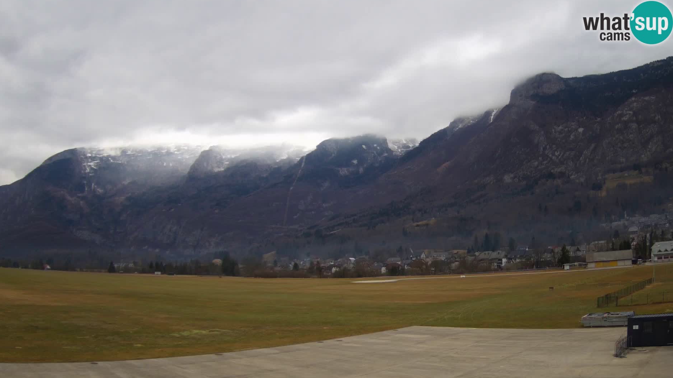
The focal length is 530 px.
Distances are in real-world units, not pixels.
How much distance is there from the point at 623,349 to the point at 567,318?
59.6 feet

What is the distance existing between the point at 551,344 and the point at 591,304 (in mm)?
24319

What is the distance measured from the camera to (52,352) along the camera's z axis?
34248mm

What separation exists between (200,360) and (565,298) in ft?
164

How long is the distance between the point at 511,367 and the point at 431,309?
116ft

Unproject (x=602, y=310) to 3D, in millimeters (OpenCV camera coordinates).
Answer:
(26856, 12254, 53682)

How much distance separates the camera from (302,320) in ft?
190

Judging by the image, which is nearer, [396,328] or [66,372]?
[66,372]

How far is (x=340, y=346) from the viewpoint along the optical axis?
1616 inches

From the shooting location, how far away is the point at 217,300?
7962cm

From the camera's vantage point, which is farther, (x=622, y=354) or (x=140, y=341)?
(x=140, y=341)

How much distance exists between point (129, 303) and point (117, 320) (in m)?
18.1

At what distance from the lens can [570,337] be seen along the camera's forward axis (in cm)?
4132

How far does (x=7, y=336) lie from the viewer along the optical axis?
1465 inches

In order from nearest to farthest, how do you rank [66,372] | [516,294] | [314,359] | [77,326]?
[66,372] → [314,359] → [77,326] → [516,294]

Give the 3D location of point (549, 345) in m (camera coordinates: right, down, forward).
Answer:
(15.37, 11.31, 38.46)

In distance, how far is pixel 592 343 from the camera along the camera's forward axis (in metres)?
37.9

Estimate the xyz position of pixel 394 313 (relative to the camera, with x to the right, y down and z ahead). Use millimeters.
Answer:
(7080, 15100, 64276)

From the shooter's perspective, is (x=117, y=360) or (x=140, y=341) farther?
(x=140, y=341)

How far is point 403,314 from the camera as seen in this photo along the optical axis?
62687mm

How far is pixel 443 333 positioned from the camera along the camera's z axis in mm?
46887

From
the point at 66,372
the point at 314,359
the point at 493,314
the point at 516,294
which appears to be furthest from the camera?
the point at 516,294

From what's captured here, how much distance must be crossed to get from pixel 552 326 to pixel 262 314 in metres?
31.9
